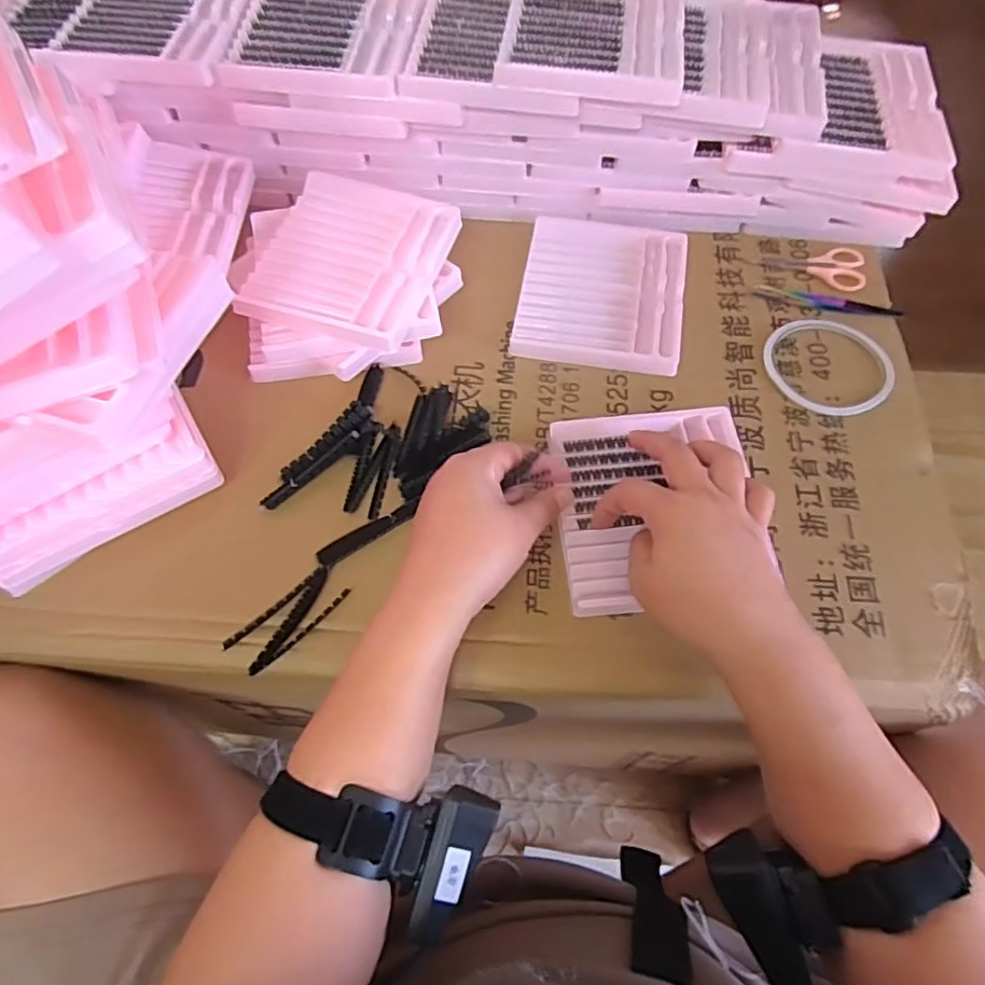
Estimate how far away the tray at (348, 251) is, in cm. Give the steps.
Edges: (264, 248), (433, 291)
Physical size ≈ 13.3 cm
Size in pixels = √((433 − 264)² + (291 − 248)²) = 174 px
Focal length ≈ 640 px
Depth = focal length × physical size / size in pixels = 640 × 13.3 / 174 = 48.9 cm
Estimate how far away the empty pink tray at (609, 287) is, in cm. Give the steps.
Edges: (520, 286), (684, 306)
Physical size ≈ 13.6 cm
Size in pixels = √((684 − 520)² + (306 − 286)²) = 165 px
Depth = focal length × physical size / size in pixels = 640 × 13.6 / 165 = 52.8 cm
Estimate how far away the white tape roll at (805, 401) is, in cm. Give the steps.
Edges: (763, 366), (894, 367)
Physical size ≈ 10.1 cm
Size in pixels = √((894 − 763)² + (367 − 366)²) = 131 px
Depth = focal length × physical size / size in pixels = 640 × 10.1 / 131 = 49.3 cm
